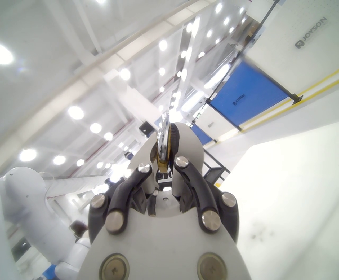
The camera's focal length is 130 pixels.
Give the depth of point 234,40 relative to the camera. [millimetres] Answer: 4756 millimetres
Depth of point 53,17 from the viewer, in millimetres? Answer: 1607 millimetres
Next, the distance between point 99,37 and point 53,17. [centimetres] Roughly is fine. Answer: 78 centimetres
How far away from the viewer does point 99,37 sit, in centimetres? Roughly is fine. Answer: 228 centimetres
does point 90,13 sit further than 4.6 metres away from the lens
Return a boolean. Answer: False
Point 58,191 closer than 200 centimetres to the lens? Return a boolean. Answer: False
